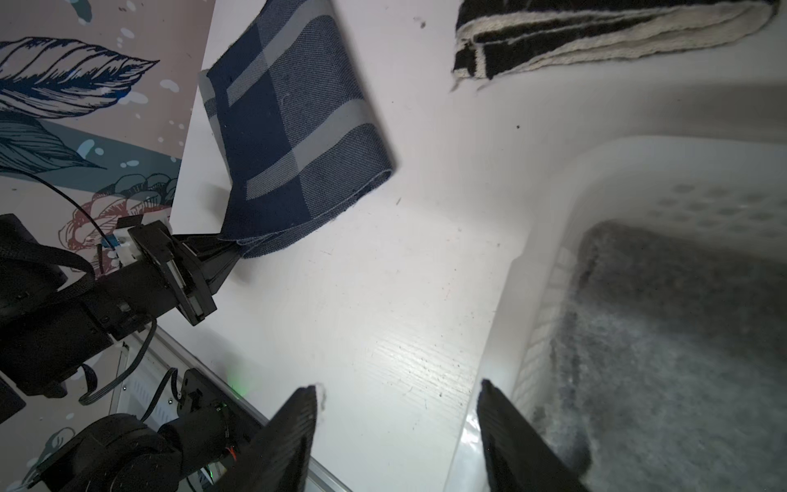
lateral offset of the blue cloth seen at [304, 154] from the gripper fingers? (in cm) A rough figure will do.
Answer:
Approximately 11 centimeters to the left.
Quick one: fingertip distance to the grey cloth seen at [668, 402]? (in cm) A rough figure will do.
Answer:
Around 16 centimeters to the grey cloth seen at [668, 402].
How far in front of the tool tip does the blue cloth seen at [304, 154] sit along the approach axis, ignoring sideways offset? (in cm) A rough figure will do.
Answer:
27 centimeters or so.
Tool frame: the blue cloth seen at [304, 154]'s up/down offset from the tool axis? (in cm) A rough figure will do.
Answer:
Target offset 3 centimeters up.
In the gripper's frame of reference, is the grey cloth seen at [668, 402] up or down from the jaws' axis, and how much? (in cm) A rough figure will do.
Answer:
For the arm to point straight at the grey cloth seen at [668, 402], its up/down shift in the gripper's own frame is 5 centimeters down.
